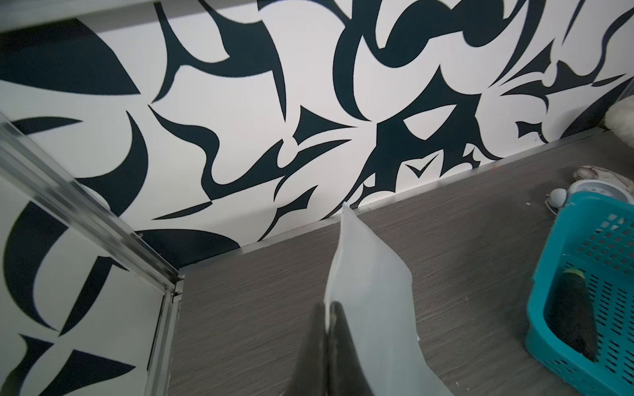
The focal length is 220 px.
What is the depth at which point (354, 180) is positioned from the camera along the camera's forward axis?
1.562 ft

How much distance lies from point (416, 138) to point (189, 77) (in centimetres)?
40.6

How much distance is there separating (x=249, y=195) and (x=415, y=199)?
36.2 cm

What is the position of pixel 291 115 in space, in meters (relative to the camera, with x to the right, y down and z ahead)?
(-0.051, -0.112, 0.356)

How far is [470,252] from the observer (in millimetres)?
406

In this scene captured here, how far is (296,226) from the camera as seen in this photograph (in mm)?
504

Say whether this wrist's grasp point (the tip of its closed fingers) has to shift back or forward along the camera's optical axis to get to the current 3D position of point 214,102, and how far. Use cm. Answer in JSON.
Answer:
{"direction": "forward", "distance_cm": 21.7}

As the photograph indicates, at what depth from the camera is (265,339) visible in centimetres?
34.6

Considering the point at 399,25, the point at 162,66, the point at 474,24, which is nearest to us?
the point at 162,66

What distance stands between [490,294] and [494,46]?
398mm

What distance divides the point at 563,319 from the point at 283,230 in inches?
18.07

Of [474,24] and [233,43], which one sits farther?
[474,24]

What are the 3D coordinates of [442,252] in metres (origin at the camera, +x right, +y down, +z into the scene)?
(0.221, 0.109, 0.411)

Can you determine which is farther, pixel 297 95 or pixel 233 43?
pixel 297 95

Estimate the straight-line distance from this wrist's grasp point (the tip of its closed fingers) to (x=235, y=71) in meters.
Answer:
0.309

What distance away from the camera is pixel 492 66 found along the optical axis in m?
0.414

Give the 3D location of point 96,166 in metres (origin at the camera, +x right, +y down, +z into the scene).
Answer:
(-0.320, -0.032, 0.312)

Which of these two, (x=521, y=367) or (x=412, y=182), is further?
(x=412, y=182)

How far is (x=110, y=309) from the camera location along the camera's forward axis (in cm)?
34.6

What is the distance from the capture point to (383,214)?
1.607ft

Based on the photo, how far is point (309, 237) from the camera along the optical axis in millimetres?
470

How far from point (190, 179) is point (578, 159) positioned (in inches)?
33.54

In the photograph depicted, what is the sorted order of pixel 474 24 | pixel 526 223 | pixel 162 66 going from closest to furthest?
pixel 162 66 < pixel 474 24 < pixel 526 223

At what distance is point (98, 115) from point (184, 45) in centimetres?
14.0

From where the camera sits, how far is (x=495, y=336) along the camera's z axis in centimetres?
31.6

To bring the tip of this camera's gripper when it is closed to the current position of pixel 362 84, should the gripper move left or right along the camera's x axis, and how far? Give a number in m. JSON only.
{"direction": "right", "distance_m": 0.063}

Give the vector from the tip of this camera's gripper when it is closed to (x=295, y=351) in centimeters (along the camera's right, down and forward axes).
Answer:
(-4.1, 17.5, 23.5)
